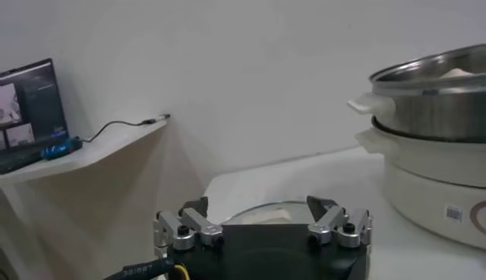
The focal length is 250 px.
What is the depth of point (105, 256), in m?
0.97
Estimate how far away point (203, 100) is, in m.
0.74
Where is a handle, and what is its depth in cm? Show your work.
Location: (373, 104)
Endpoints: (347, 102), (395, 105)
Size in pixels = √((395 - 347)² + (105 - 102)²) = 48 px
Real size ≈ 7.2 cm
Depth = focal length × real size / size in pixels = 250 × 7.2 / 48 = 37.5 cm
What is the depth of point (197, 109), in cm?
74.9
